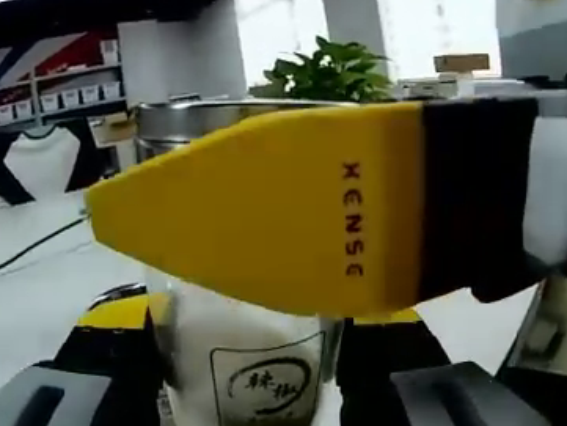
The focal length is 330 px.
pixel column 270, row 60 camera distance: 358 cm
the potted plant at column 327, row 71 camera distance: 82 cm
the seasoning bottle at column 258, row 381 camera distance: 8 cm
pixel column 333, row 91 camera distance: 83 cm
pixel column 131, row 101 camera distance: 440 cm
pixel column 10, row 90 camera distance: 332 cm
